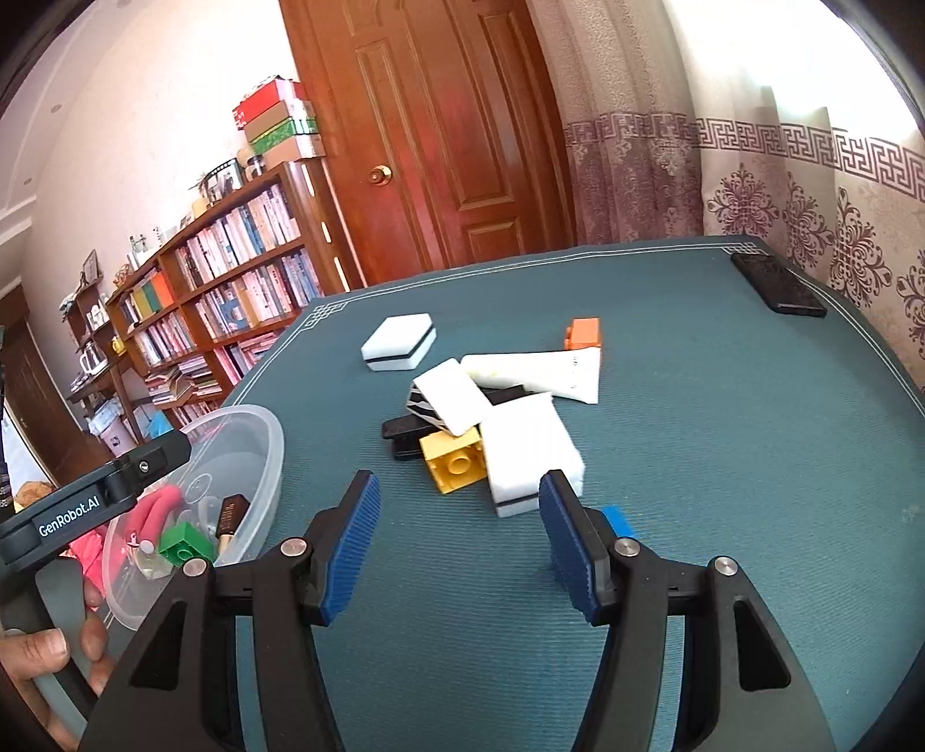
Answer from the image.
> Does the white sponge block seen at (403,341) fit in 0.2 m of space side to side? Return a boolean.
True
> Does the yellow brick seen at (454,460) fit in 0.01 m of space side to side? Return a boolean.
False
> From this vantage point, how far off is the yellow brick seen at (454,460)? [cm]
19.2 cm.
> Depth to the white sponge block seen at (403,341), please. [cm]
30.6 cm.
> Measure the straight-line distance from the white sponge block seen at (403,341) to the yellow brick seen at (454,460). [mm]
146 mm.
